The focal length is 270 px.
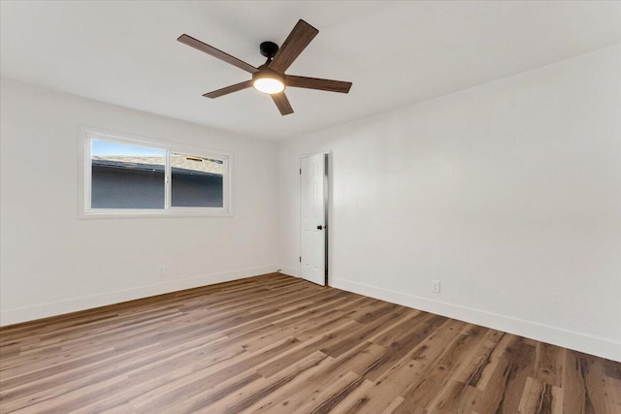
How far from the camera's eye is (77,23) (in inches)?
77.3

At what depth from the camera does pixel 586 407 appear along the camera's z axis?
1.66m

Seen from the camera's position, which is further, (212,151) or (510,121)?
(212,151)

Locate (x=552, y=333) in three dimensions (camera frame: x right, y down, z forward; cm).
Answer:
(216, 112, 242)

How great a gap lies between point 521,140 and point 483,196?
24.3 inches

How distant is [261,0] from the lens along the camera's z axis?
1.74 metres

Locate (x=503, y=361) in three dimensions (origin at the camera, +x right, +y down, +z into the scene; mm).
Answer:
(1532, 1227, 2160)

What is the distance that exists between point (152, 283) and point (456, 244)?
3.91m

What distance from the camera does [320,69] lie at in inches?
101

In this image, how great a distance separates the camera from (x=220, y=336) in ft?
8.39

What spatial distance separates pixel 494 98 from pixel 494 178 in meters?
0.82

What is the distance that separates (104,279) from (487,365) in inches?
162

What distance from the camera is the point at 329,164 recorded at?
432cm

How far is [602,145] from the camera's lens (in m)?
2.24

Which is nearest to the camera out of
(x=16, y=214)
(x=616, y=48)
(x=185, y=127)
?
(x=616, y=48)

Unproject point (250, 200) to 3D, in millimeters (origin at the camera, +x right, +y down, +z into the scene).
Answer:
(-1079, -123, 4914)

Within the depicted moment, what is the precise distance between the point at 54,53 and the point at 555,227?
4646 millimetres

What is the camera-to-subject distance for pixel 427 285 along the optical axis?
3.23 m

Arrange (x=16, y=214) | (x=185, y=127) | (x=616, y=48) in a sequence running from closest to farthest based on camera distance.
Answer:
(x=616, y=48)
(x=16, y=214)
(x=185, y=127)

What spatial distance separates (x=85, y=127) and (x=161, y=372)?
2.96 m

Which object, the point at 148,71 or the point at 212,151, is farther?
the point at 212,151

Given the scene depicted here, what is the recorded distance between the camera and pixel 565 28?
199cm
